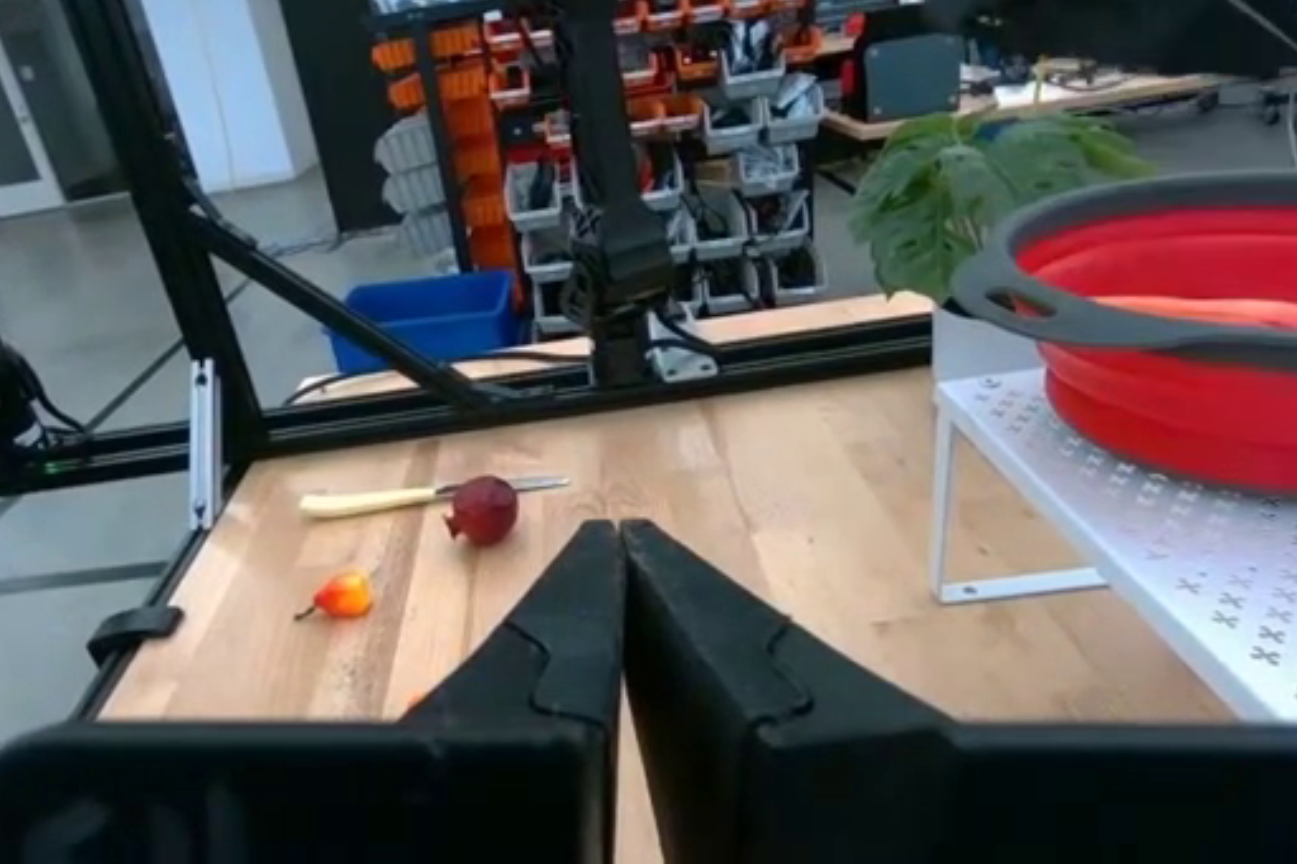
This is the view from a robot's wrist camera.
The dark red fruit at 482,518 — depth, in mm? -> Roughly 575 millimeters.
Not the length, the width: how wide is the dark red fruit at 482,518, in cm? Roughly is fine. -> Roughly 5 centimeters.
